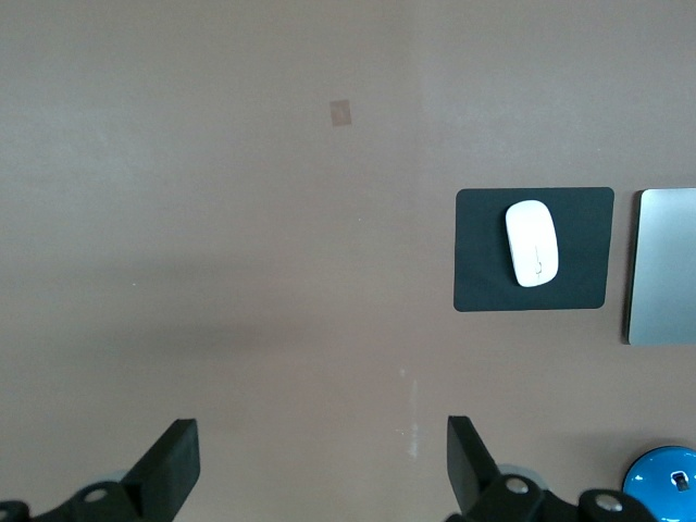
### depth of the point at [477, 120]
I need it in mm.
515 millimeters.

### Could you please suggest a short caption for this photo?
A robot gripper hovers over a nearly bare surface with a few items on the right.

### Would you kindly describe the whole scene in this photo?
The photo looks down on a plain, greyish-beige surface that is mostly empty. On the right are a dark pad with a white item on it, a flat silver object cut off by the edge, and a shiny blue rounded object in the lower corner. Black gripper fingers reach in from the bottom.

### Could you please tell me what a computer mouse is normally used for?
It is used to move a pointer on a screen and click on things.

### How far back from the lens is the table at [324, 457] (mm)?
608 millimeters.

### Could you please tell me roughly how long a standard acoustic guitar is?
A standard acoustic guitar is about one metre long.

